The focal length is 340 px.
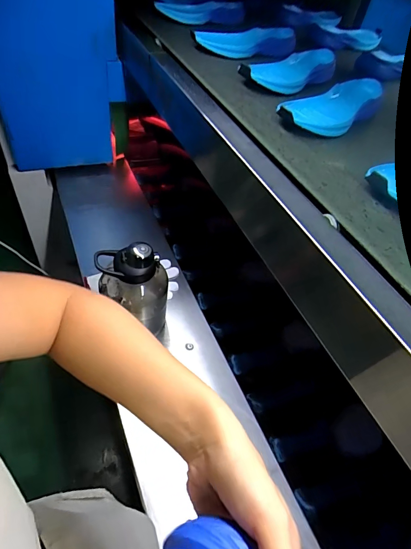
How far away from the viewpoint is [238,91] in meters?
0.659

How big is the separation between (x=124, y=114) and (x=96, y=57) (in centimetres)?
25.7

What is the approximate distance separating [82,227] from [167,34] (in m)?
0.528

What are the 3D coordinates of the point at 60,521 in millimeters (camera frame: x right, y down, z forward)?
(-155, 264, 365)

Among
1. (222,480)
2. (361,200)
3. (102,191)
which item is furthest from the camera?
(102,191)

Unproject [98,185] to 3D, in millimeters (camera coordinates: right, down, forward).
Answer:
(-329, -275, 1054)

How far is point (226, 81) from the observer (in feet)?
2.222

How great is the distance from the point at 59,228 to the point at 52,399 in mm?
616

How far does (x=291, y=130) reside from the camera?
0.557m

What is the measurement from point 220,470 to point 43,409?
1.208 metres

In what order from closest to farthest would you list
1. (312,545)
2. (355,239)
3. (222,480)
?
1. (222,480)
2. (355,239)
3. (312,545)

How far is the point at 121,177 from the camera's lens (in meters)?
1.096

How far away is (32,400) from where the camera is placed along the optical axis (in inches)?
47.98

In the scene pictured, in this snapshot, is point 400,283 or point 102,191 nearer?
point 400,283

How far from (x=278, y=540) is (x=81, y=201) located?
981 millimetres

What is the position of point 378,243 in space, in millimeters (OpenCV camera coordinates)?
(202, -36, 398)

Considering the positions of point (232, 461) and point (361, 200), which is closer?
point (232, 461)

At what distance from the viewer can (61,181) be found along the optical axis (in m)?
1.029

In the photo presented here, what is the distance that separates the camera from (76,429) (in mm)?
1214

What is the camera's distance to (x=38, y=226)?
1.188 meters

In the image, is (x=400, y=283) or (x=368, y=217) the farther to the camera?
(x=368, y=217)

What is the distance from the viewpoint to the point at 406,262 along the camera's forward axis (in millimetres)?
385

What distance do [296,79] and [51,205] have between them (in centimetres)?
82.9
